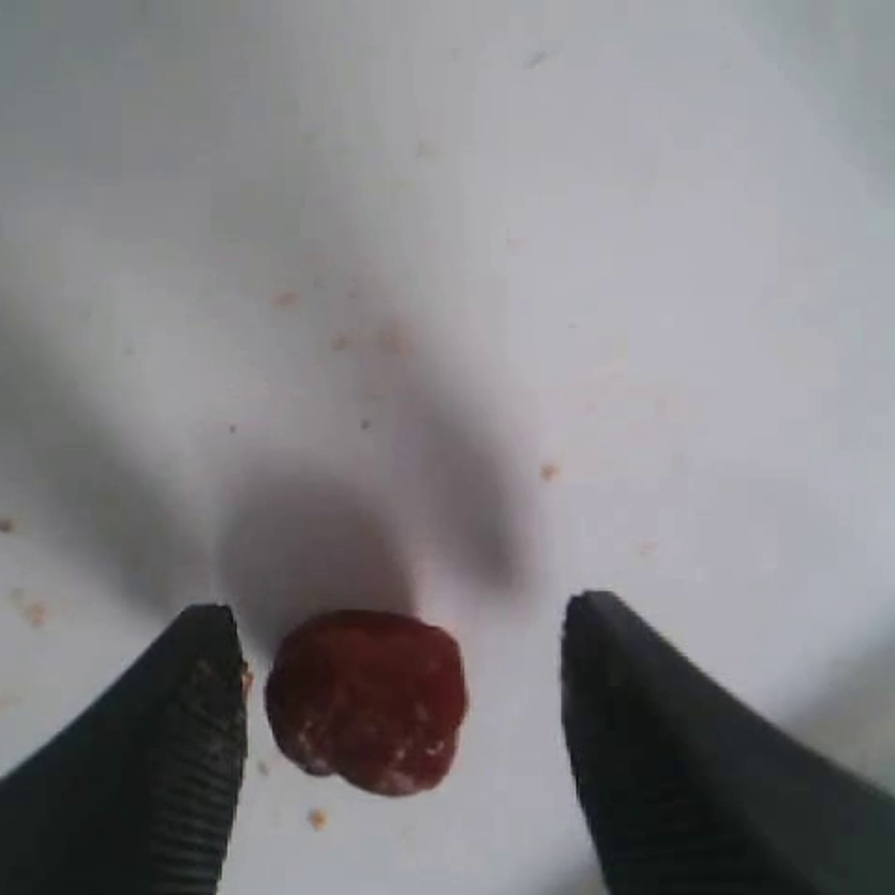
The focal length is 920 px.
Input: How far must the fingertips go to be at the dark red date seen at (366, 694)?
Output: The distance from the fingertips to the dark red date seen at (366, 694) is 0.6 centimeters.
